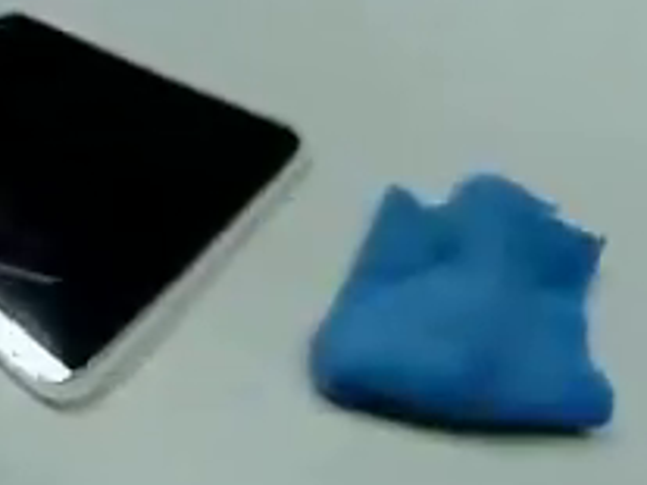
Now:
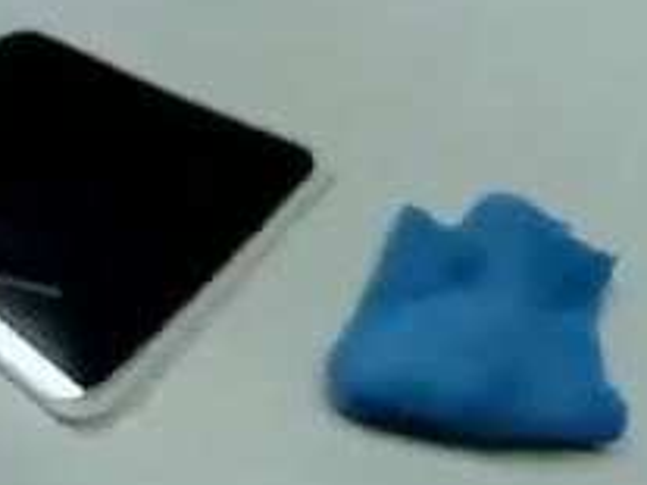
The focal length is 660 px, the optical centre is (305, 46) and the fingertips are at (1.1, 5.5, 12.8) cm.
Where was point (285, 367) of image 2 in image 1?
[269, 349]
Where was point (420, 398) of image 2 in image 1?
[403, 381]
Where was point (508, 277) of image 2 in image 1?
[492, 258]
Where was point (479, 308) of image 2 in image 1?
[463, 289]
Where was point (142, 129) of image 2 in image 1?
[126, 111]
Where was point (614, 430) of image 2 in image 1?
[600, 414]
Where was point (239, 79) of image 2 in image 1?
[224, 59]
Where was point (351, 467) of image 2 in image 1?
[336, 452]
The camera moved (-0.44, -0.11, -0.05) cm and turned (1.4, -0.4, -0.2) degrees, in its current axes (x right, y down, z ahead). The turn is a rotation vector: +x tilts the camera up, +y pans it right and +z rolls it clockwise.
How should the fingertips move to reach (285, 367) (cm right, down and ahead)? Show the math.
In image 1: (269, 349)
Lens distortion: too large to triangulate
Depth ≈ 20.6 cm
Right of the camera ≈ -0.7 cm
Down from the camera ≈ 10.9 cm
Offset = (right, down, depth) - fingertips = (-0.7, 10.9, 20.6) - (1.1, 5.5, 12.8) = (-1.8, 5.4, 7.8) cm
Between the fingers? no
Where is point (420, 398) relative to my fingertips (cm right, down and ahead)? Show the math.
In image 1: (403, 381)
Lens distortion: too large to triangulate
Depth ≈ 17.7 cm
Right of the camera ≈ 3.5 cm
Down from the camera ≈ 10.6 cm
Offset = (right, down, depth) - fingertips = (3.5, 10.6, 17.7) - (1.1, 5.5, 12.8) = (2.4, 5.1, 4.9) cm
Between the fingers? no
